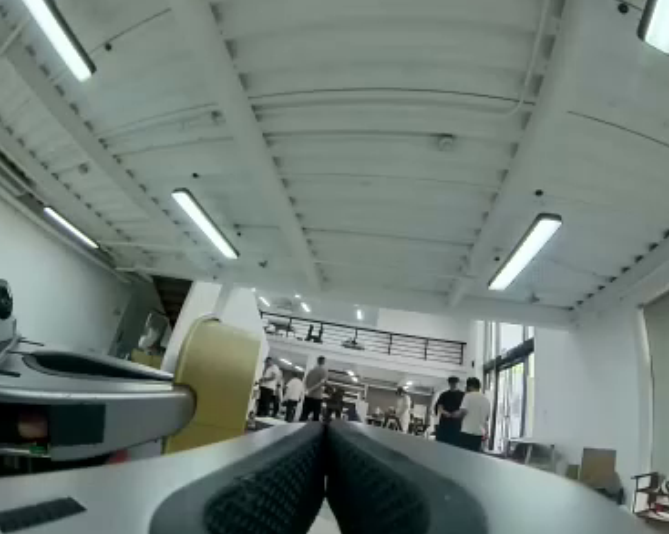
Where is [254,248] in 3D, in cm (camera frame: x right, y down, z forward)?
(-130.0, -30.2, 434.3)

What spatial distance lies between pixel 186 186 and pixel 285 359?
4.804m

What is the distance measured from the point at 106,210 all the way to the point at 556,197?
648.2 centimetres

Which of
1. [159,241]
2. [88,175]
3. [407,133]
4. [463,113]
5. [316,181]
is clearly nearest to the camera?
[463,113]

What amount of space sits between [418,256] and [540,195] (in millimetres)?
1696

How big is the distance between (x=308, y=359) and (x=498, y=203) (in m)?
5.478

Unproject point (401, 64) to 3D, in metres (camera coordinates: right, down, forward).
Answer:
(0.465, -1.384, 1.627)

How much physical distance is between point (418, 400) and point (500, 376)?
102.17 inches

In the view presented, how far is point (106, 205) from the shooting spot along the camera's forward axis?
3865mm

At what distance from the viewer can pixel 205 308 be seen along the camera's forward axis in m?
5.210

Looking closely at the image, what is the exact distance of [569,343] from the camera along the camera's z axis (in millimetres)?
3851

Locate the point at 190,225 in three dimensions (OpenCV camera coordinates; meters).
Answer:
(-2.291, -0.687, 4.052)

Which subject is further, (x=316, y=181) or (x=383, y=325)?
(x=383, y=325)

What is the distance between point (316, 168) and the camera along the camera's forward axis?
264.2 cm

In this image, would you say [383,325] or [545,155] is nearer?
[545,155]

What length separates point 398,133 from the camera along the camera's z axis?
211.9 cm

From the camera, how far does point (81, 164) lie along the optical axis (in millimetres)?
3024

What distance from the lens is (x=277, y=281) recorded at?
4909 millimetres

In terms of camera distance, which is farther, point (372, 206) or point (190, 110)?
point (372, 206)

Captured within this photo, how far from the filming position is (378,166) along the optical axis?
2473 mm

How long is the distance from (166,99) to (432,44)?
2.273m

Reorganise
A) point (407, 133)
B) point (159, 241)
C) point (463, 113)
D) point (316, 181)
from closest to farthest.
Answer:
point (463, 113) → point (407, 133) → point (316, 181) → point (159, 241)

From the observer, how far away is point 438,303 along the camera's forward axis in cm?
441.2
